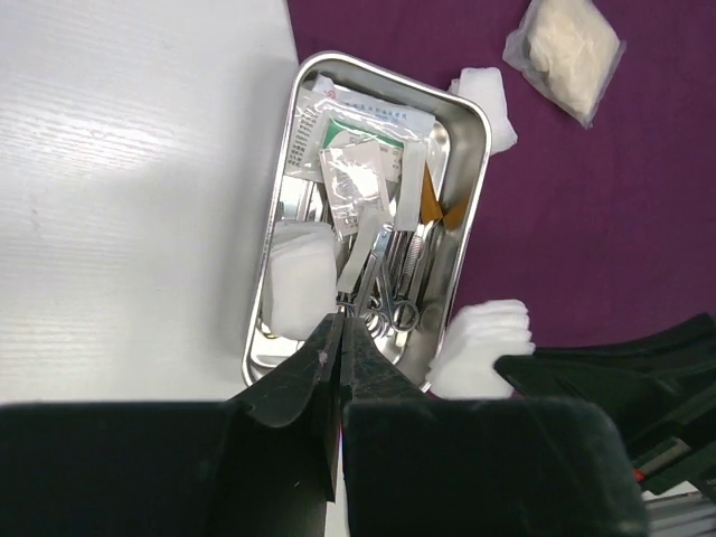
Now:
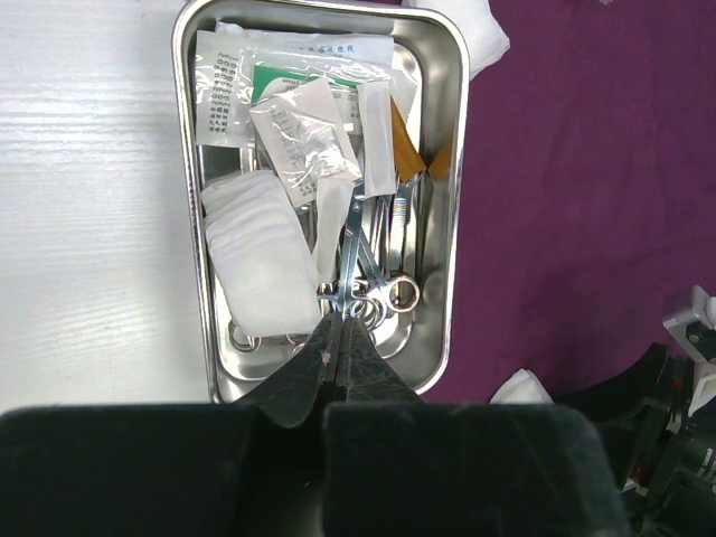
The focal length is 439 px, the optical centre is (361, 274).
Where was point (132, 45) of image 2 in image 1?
[246, 78]
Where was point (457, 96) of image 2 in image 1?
[477, 167]
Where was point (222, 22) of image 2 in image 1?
[321, 75]
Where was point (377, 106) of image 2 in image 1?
[415, 161]
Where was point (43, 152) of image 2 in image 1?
[157, 141]
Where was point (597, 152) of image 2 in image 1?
[569, 236]
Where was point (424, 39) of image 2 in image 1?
[458, 121]
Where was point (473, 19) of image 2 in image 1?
[495, 116]
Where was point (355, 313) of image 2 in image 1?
[364, 325]
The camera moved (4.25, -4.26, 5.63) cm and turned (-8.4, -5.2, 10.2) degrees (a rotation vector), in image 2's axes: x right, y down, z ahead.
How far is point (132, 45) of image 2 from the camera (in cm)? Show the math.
Same point in image 1: (246, 78)
Lens distortion: small
Corrected for the turn = (246, 78) rotated by (8.4, 5.2, -10.2) degrees = (240, 23)
Parallax in x = 240 − 132 = 108 px
Pixels from centre = 240 − 361 = -121 px
Depth = (focal length × move right − pixels from centre × move ahead) / parallax = (439 × 4.25 − (-121) × 5.63) / 108 = (1865.75 − (-681.23)) / 108 = 2546.98 / 108 = 23.6 cm
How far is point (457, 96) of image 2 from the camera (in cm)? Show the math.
Same point in image 1: (477, 167)
Lens distortion: small
Corrected for the turn = (477, 167) rotated by (8.4, 5.2, -10.2) degrees = (499, 67)
Parallax in x = 499 − 457 = 42 px
Pixels from centre = 499 − 361 = 138 px
Depth = (focal length × move right − pixels from centre × move ahead) / parallax = (439 × 4.25 − 138 × 5.63) / 42 = (1865.75 − 776.94) / 42 = 1088.81 / 42 = 25.9 cm
